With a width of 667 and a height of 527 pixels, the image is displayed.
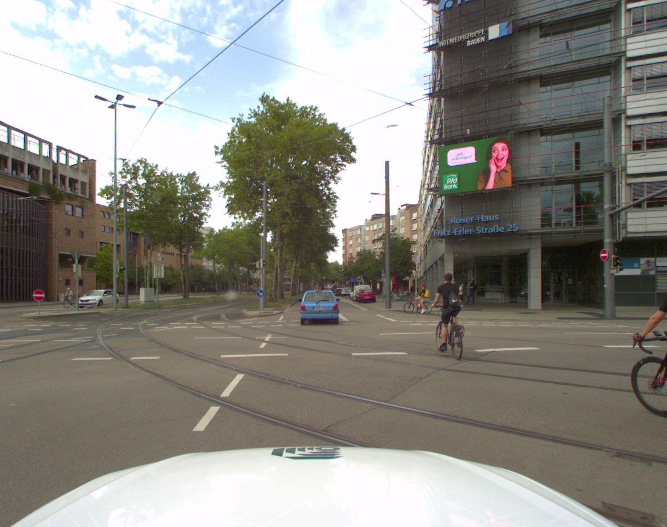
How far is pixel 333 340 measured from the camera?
41.1 ft

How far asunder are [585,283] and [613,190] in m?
9.58

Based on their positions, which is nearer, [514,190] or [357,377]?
[357,377]

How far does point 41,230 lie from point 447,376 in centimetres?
5603

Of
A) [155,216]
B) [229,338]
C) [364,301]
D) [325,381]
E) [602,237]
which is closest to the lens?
[325,381]

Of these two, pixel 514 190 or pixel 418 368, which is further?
pixel 514 190

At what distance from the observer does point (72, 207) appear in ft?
178

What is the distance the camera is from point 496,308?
95.4 feet

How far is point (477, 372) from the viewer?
25.8 ft

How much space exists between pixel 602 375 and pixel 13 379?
1041cm

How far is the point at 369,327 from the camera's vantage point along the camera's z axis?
52.3 feet

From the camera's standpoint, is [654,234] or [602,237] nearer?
[654,234]

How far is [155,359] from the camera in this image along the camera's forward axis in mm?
8982

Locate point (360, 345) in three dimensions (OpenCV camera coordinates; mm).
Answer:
(703, 2254, 11572)

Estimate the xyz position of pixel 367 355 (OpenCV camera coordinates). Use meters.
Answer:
(0.75, 2.13, 9.73)

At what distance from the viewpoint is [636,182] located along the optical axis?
994 inches

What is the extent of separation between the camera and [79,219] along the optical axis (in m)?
55.3

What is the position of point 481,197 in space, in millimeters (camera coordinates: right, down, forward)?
(9702, -4236, 29166)

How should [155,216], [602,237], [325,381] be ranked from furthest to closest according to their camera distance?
[155,216]
[602,237]
[325,381]

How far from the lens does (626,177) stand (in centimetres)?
2565

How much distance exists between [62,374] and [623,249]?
30195 mm

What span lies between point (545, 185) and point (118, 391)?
28.4 m

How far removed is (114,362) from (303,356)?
4143mm
